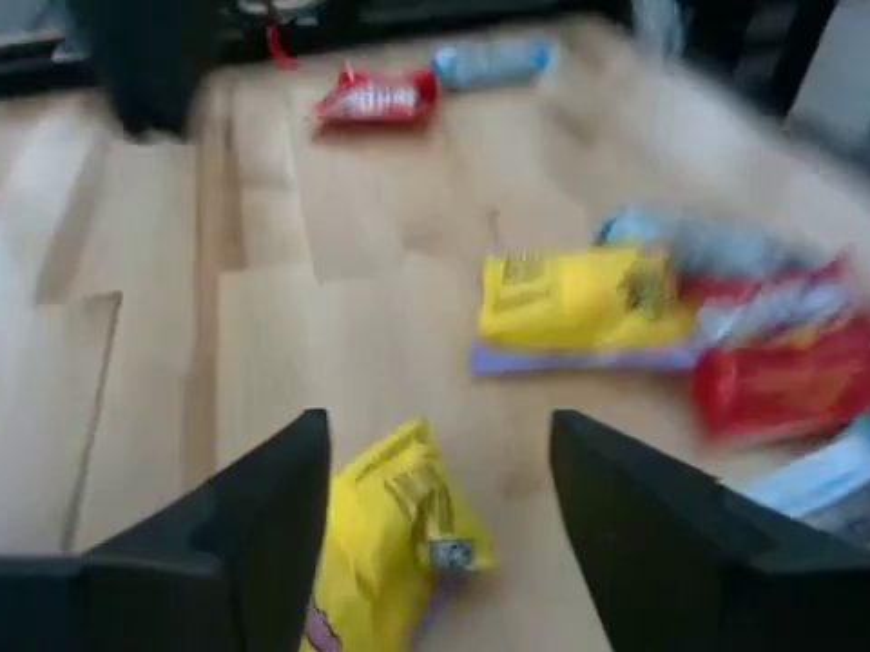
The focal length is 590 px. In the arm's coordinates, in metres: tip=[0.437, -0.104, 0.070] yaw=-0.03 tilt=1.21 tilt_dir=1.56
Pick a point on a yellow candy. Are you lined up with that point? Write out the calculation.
Yellow candy: at (388, 533)
Going straight down, the gripper lands at: (443, 610)
Offset right in the image ≈ -0.014 m
Offset up in the image ≈ 0.010 m
Image right, in the arm's axes = (cos(yaw), sin(yaw)) = (cos(-0.03), sin(-0.03)) = (1.000, -0.030)
Image up, in the arm's axes = (-sin(yaw), cos(yaw)) = (0.030, 1.000)
Move = offset right × image right + offset up × image up = -0.014 × (1.000, -0.030) + 0.010 × (0.030, 1.000) = (-0.014, 0.010) m
New position = tip + move = (0.437, -0.104) + (-0.014, 0.010) = (0.423, -0.094) m
Length of the move = √((-0.014)² + 0.010²) = 0.017 m
Lined up (within 0.02 m)? 0.017 < 0.02, so yes
